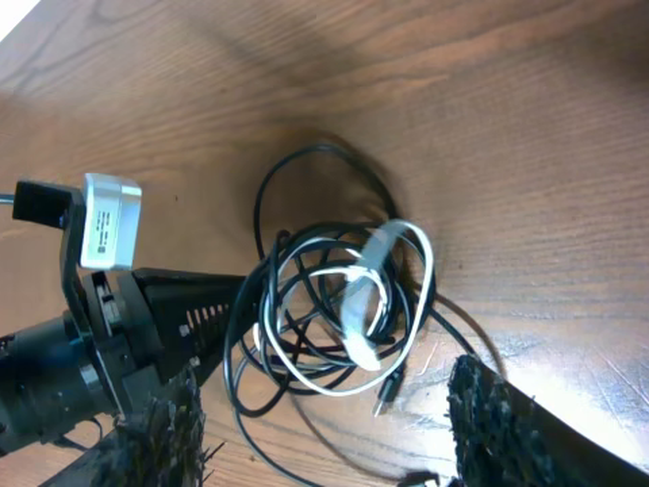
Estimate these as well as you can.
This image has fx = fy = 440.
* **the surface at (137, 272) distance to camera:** 0.246 meters.
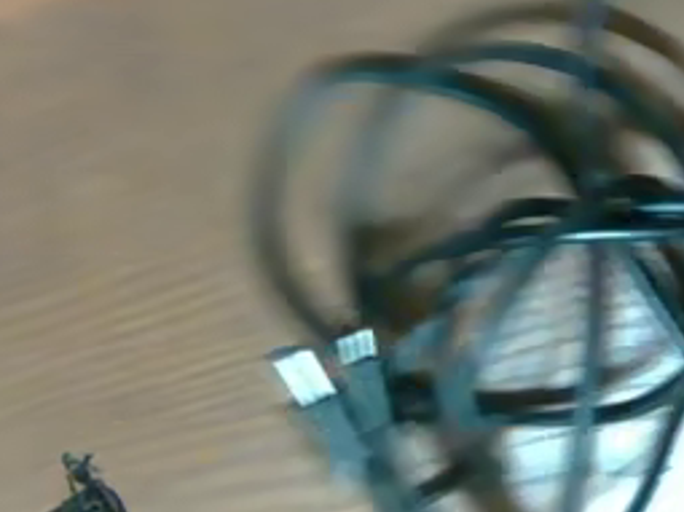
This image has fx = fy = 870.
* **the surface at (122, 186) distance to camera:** 0.268 meters.
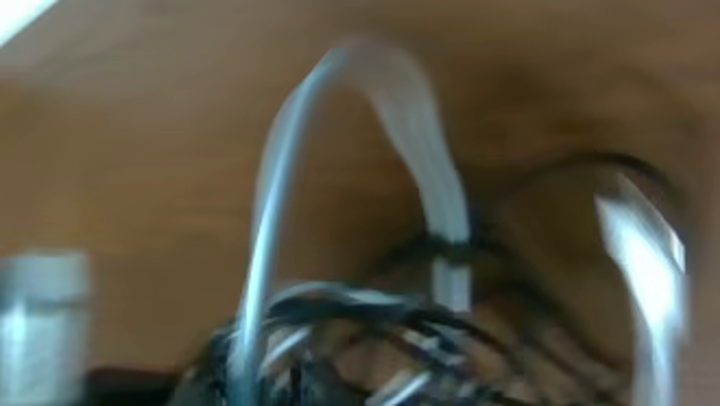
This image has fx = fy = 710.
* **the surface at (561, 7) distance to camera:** 0.384 meters.
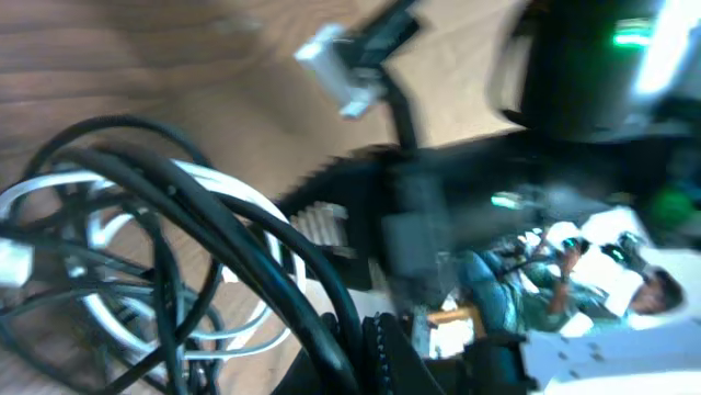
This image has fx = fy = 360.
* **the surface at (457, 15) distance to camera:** 0.702 meters.
